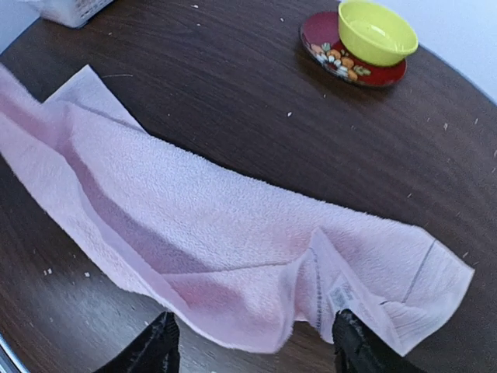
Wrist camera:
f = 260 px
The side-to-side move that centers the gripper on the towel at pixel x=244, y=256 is nine millimetres to the left.
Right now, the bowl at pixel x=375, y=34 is three hundred eighty-six millimetres from the gripper tips.
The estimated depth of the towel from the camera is two hundred twenty-two millimetres.
